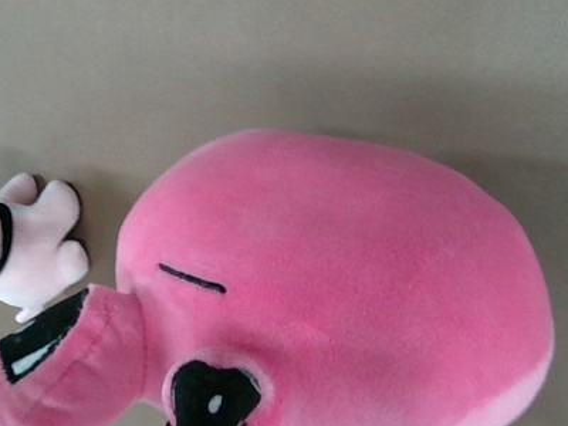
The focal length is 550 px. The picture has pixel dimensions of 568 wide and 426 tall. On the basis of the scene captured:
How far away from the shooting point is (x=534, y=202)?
329 millimetres

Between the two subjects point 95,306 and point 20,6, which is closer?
point 95,306

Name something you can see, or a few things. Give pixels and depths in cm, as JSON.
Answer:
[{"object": "pink toy", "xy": [352, 307], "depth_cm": 18.7}]

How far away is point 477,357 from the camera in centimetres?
19.9

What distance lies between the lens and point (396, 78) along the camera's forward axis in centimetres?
34.9

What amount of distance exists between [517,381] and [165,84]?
32.5cm

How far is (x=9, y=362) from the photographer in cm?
15.6

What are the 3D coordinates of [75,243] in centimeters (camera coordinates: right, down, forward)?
(-19.1, 2.8, 49.2)

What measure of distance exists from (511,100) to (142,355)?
9.95 inches

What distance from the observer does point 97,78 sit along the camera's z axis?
457mm

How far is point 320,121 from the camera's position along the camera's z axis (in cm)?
37.7

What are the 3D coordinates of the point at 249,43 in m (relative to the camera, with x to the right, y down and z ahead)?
(-0.025, -0.117, 0.388)

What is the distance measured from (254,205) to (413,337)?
74 mm

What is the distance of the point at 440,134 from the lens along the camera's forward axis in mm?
345

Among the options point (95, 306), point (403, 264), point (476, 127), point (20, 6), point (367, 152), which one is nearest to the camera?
point (95, 306)

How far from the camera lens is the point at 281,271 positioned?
18.9 centimetres

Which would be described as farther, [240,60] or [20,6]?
[20,6]

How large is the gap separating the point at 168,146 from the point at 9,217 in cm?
14.8
